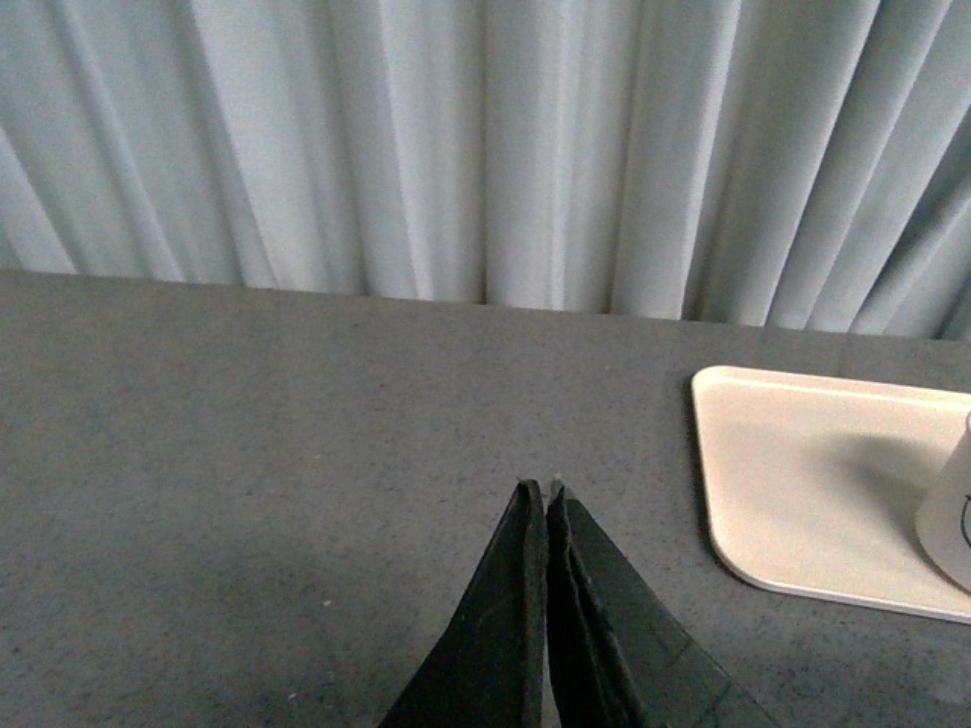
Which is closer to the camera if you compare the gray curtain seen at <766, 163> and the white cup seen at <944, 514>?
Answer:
The white cup.
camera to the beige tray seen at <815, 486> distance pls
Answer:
0.414 meters.
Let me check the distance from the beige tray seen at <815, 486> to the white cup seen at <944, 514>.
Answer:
0.077 meters.
